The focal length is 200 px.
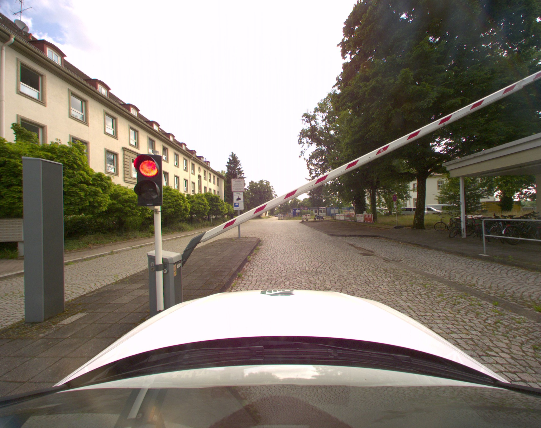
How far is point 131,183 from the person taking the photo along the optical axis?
69.7 ft

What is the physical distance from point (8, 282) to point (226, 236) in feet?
32.2

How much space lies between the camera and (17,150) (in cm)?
781

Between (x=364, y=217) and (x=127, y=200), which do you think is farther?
(x=364, y=217)

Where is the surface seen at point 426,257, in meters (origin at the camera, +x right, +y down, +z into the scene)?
(5.25, 1.54, 6.98)

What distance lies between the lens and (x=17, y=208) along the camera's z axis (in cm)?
796

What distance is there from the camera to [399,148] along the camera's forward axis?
3.03 metres

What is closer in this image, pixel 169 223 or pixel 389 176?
pixel 389 176

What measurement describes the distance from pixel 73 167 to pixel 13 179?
2056 mm

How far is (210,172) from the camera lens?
46.1 meters

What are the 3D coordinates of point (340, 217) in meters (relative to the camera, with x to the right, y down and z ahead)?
(11.95, 0.74, 36.44)

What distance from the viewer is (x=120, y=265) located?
22.6 feet

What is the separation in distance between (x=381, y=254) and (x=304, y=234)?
312 inches

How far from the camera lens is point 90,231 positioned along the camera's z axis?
15.1 m

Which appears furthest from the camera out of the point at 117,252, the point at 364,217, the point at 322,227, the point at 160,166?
the point at 364,217

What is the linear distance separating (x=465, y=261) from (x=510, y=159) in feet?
15.8

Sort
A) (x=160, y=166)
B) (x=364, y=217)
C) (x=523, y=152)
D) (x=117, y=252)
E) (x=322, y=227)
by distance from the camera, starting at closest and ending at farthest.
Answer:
1. (x=160, y=166)
2. (x=523, y=152)
3. (x=117, y=252)
4. (x=322, y=227)
5. (x=364, y=217)

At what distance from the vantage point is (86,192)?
31.9 feet

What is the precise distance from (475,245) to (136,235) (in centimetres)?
1949

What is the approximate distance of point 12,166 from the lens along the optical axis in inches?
293

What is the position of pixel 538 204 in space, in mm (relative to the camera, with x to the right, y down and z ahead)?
(13021, -406, 9968)

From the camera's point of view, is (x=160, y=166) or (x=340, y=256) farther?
(x=340, y=256)

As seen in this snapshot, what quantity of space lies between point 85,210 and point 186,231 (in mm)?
11825
